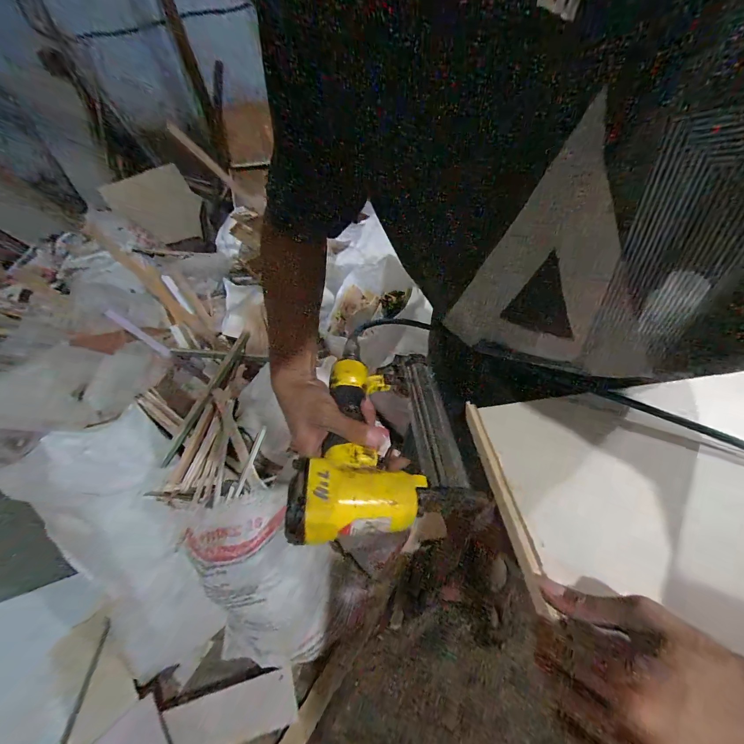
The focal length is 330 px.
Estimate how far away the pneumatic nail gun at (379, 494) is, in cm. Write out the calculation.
Endpoints: (286, 498), (483, 498)
True size ≈ 20.5 cm
Size in pixels = 483 - 286 = 197 px
Distance = focal length * true size / size in pixels = 330 * 20.5 / 197 = 34.3 cm
